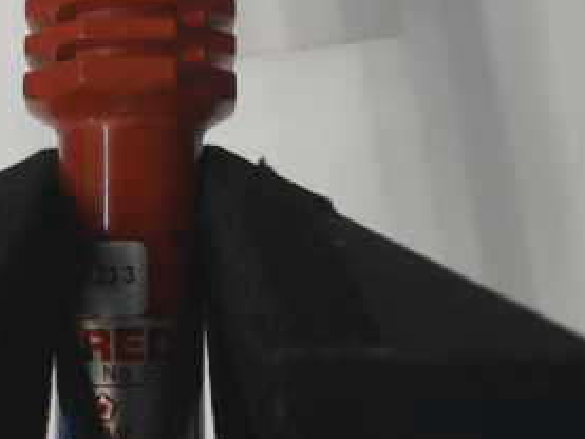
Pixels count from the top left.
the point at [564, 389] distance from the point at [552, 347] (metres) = 0.006
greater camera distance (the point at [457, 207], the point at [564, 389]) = point at [457, 207]
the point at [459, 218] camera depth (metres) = 0.245
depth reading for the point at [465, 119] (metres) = 0.244
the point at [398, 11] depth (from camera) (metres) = 0.238
